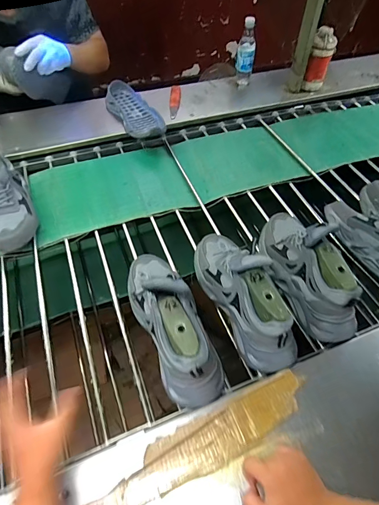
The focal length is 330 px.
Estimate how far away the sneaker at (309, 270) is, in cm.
67.5
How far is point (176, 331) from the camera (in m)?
0.533
